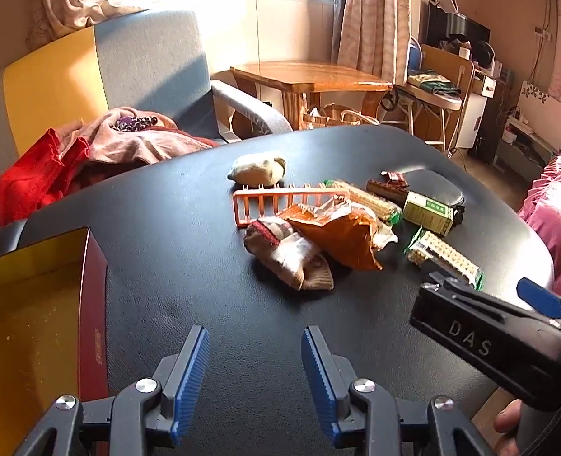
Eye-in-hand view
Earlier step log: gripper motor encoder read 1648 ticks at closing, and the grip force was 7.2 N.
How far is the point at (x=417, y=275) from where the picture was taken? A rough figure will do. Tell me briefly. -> The camera is 12 inches from the point at (x=417, y=275).
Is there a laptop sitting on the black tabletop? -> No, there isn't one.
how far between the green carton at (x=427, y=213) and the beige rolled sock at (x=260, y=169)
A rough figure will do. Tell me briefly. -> Roughly 9 inches in a straight line.
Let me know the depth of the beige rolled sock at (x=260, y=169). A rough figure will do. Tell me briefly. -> Depth: 15 inches.
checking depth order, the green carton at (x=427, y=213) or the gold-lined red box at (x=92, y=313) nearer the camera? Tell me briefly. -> Pretty sure it's the gold-lined red box.
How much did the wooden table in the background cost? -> The photo can't tell me what the wooden table cost.
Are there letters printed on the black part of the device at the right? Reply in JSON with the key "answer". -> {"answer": "yes"}
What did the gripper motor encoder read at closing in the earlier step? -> The gripper motor encoder read 1648 ticks at closing.
